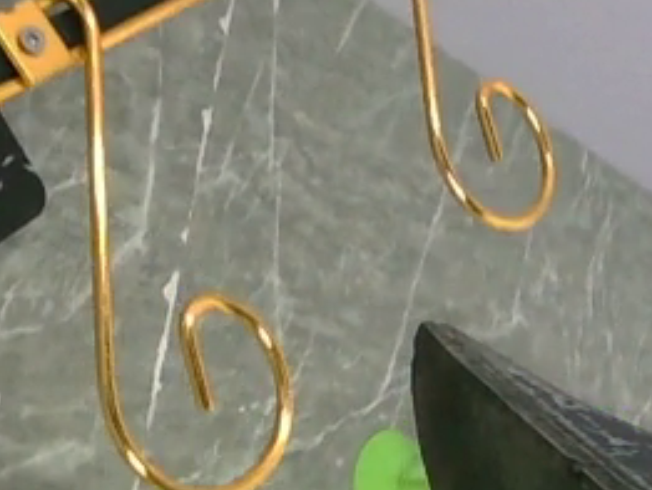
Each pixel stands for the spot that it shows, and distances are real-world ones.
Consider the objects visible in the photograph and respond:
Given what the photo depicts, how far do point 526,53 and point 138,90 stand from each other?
0.36 metres

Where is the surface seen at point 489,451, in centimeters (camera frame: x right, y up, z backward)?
(1.9, -2.4, -12.0)

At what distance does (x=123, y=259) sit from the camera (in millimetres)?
578

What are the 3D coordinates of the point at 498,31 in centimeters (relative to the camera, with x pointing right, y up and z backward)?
(13.5, 17.1, -80.3)

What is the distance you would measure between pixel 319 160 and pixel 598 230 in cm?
36.4

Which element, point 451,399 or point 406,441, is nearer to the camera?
point 451,399

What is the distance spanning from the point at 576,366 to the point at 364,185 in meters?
0.29

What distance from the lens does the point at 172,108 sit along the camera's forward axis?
62.2 centimetres

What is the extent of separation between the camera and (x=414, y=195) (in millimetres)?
783

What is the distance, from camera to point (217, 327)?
0.62 meters

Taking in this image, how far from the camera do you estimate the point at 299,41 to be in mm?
716

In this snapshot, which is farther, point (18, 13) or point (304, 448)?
point (304, 448)

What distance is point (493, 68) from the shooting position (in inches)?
33.80

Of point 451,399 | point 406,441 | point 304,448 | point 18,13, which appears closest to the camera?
point 451,399

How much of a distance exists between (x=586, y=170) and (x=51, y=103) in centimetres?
57.5

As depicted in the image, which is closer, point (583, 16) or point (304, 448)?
point (304, 448)

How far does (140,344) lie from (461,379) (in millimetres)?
469

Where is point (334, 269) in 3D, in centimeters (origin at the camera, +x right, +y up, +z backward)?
(0.4, -1.7, -70.6)

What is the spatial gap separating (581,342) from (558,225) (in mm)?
106

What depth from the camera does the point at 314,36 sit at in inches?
28.65

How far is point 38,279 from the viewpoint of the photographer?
535mm

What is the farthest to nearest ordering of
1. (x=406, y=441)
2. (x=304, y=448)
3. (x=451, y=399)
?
1. (x=406, y=441)
2. (x=304, y=448)
3. (x=451, y=399)

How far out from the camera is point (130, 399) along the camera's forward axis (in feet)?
1.86
